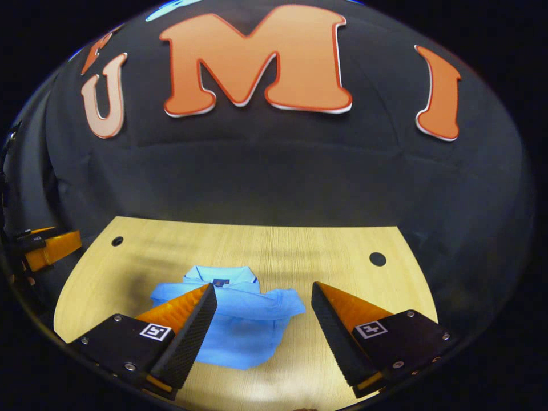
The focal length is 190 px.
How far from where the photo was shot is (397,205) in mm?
442

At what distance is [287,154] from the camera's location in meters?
0.36

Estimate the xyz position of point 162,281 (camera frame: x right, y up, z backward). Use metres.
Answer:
(-0.283, -0.223, -0.370)

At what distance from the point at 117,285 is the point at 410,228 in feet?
3.12

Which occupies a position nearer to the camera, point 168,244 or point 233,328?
point 233,328

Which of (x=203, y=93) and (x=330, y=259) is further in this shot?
(x=330, y=259)

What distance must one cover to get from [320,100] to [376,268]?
17.70 inches

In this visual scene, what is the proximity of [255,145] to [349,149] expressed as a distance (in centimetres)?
19.3

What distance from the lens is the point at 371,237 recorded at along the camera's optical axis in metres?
0.49

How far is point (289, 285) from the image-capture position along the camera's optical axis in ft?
1.24

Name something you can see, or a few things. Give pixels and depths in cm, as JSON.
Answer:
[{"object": "wooden bench", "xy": [259, 245], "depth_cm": 49.5}]

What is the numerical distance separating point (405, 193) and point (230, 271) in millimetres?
510

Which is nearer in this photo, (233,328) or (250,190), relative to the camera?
(233,328)

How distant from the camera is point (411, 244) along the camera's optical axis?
515 millimetres

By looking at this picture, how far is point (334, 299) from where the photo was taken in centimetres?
10.9

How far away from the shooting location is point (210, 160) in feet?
1.25

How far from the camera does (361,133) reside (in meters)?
0.31

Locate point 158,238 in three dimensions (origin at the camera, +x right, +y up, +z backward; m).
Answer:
(-0.380, -0.124, -0.510)
